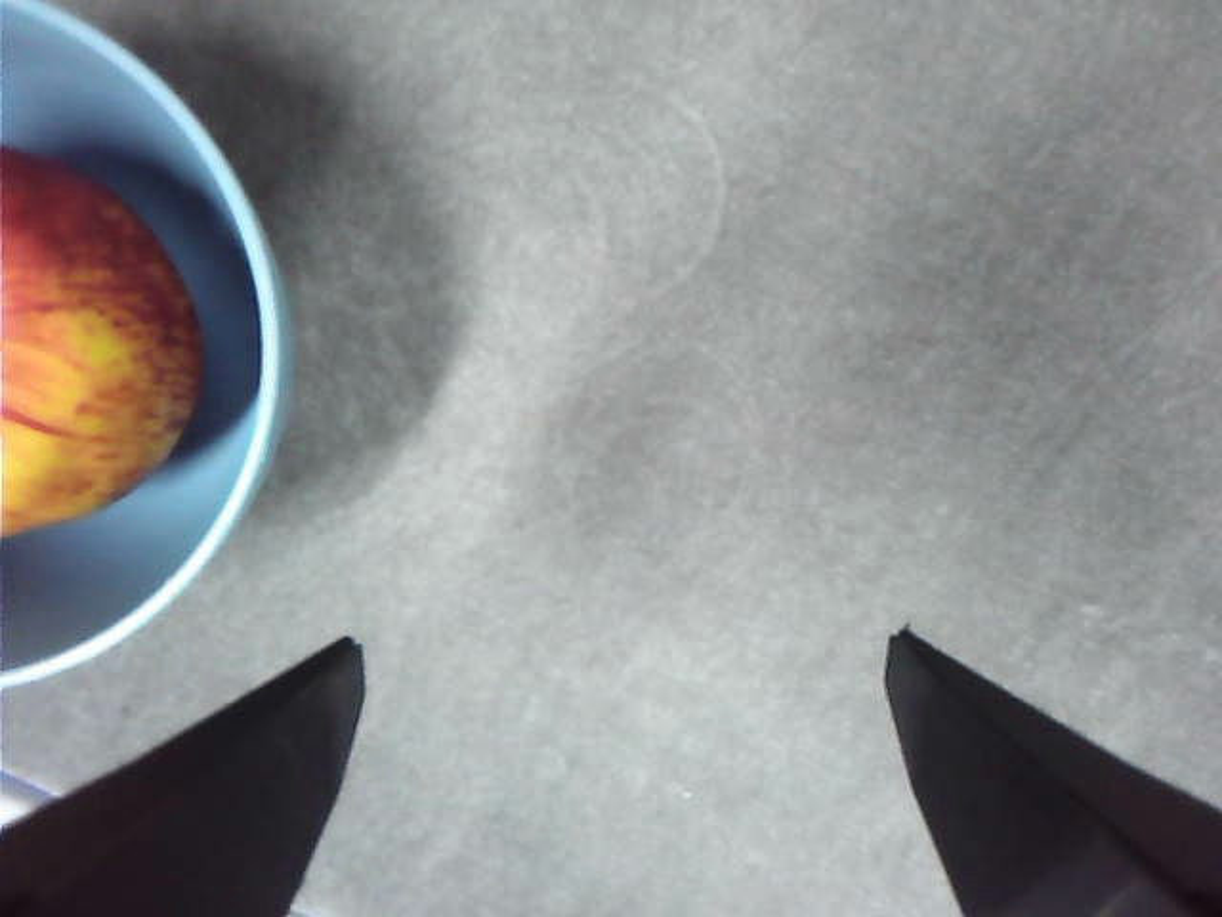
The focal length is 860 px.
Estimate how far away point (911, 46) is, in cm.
20.8
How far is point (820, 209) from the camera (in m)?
0.21
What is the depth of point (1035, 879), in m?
0.09
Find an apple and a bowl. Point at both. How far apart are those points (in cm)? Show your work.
Apple: pixel (77, 344), depth ~ 14.1 cm
Bowl: pixel (224, 289), depth ~ 19.4 cm
Offset across the image ~ 1.9 cm
Depth offset = 19.4 - 14.1 = 5.3 cm
Distance = sqrt(offset across the image**2 + depth offset**2) = sqrt(1.9**2 + 5.3**2) = 5.6 cm
